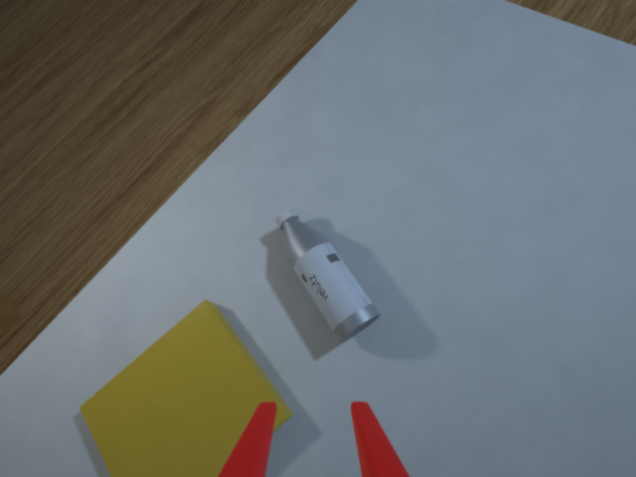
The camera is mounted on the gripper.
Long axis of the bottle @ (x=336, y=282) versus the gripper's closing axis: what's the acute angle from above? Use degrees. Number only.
58
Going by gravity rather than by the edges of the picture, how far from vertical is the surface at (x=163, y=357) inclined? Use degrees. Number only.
90
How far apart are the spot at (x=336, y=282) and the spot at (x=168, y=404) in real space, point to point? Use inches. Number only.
9.9
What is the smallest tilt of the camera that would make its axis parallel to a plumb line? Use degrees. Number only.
22
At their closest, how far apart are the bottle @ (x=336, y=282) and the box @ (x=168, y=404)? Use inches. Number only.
3.9
